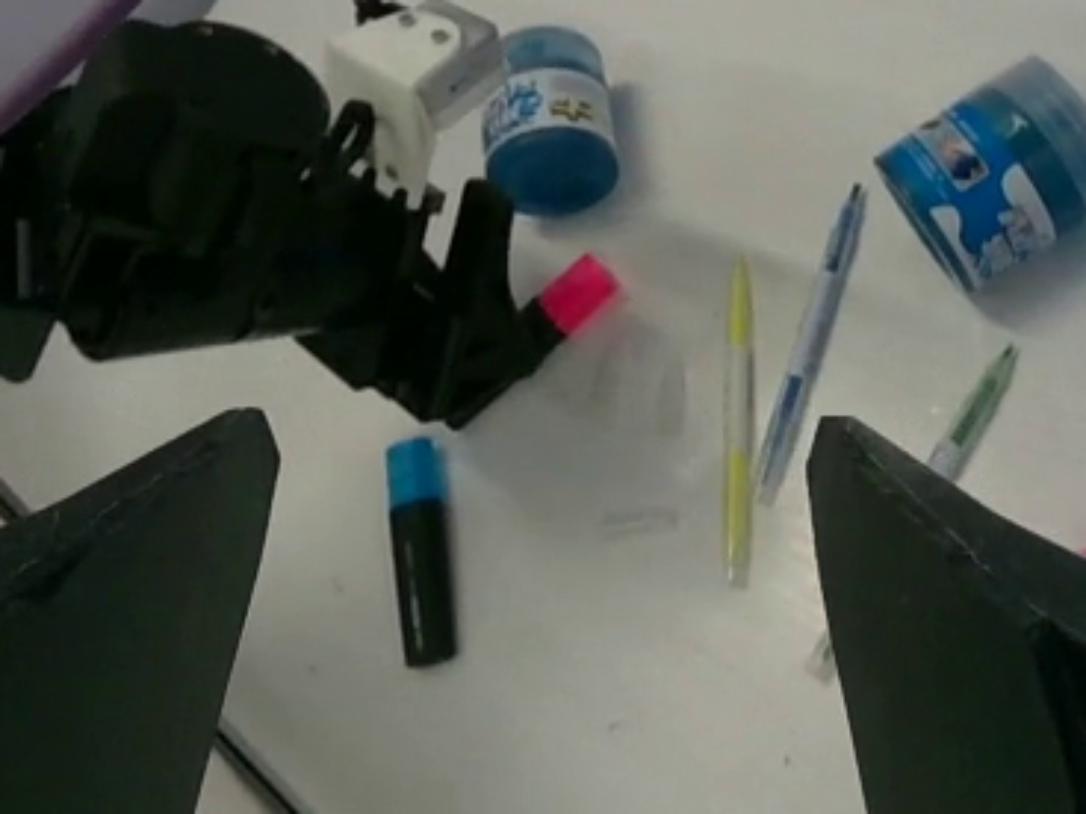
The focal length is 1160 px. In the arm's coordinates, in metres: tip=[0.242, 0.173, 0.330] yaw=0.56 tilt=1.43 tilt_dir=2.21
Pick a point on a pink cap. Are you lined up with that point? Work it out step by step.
Pink cap: at (585, 290)
Spot straight below the gripper: (1016, 768)
Gap right in the image ≈ -0.151 m
Gap up in the image ≈ 0.218 m
Image right, in the arm's axes = (cos(yaw), sin(yaw)) = (cos(0.56), sin(0.56)) = (0.847, 0.531)
Image up, in the arm's axes = (-sin(yaw), cos(yaw)) = (-0.531, 0.847)
Move = gap right × image right + gap up × image up = -0.151 × (0.847, 0.531) + 0.218 × (-0.531, 0.847) = (-0.244, 0.104) m
New position = tip + move = (0.242, 0.173) + (-0.244, 0.104) = (-0.002, 0.277) m
Distance to move = √((-0.244)² + 0.104²) = 0.265 m
Lined up (within 0.02 m)? 0.265 ≥ 0.02, so no
